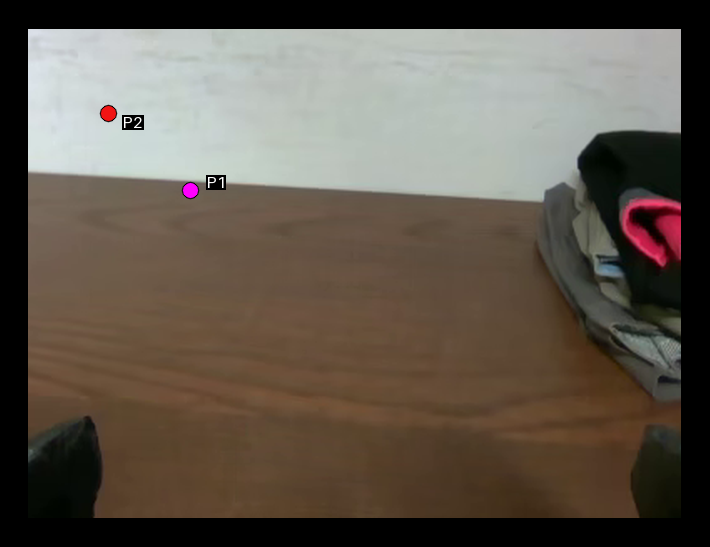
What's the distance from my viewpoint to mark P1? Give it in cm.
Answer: About 61.9 cm.
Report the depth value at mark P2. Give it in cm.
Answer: Roughly 61.1 cm from the viewpoint.
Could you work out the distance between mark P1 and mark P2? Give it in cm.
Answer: It's about 12.4 cm.
